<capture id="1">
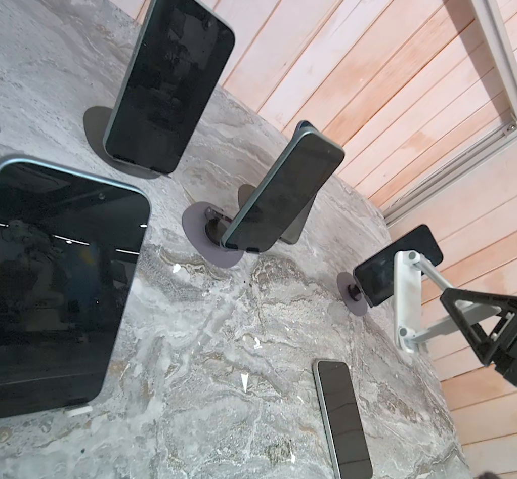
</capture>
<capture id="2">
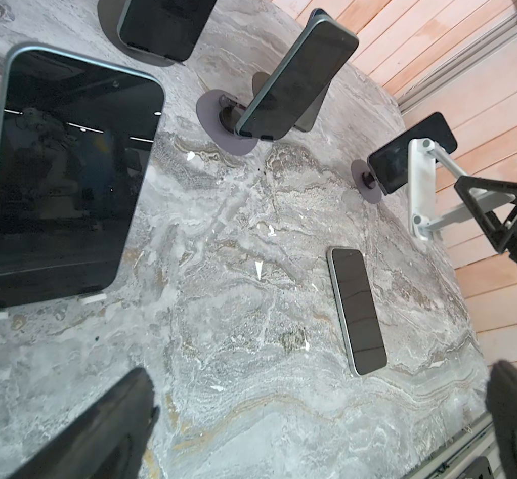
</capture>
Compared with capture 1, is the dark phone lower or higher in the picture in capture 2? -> higher
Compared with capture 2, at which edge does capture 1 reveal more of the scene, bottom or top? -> top
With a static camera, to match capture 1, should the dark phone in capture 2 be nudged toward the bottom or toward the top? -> toward the bottom
